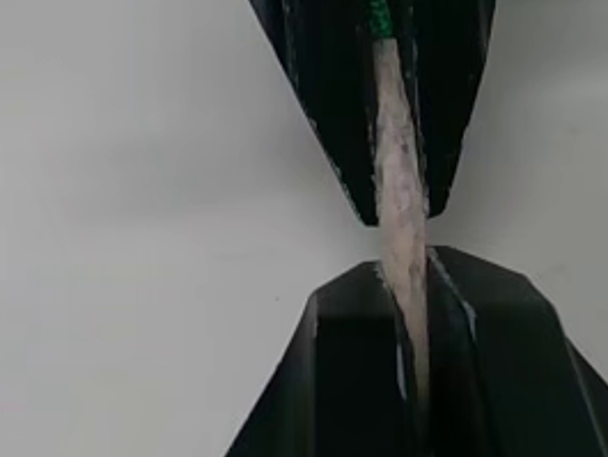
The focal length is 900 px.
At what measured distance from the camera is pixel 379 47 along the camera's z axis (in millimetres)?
100

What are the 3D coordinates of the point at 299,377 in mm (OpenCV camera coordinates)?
(0, 12, 74)

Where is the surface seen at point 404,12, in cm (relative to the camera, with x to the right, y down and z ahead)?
(1.1, -2.3, 9.5)

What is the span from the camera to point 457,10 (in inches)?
3.68

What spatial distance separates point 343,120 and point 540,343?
0.037m

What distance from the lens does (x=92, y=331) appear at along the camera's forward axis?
4.79 inches

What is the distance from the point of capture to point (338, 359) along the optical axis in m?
0.072

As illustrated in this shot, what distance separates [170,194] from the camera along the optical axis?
0.411 ft

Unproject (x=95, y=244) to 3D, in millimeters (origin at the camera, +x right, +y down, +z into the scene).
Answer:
(-29, 2, 125)

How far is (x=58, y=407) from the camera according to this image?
0.119 meters

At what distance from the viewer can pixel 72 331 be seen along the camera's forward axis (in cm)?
12.2

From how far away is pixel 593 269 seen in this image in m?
0.119

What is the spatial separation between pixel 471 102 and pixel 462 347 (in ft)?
0.111

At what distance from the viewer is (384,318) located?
0.253 ft
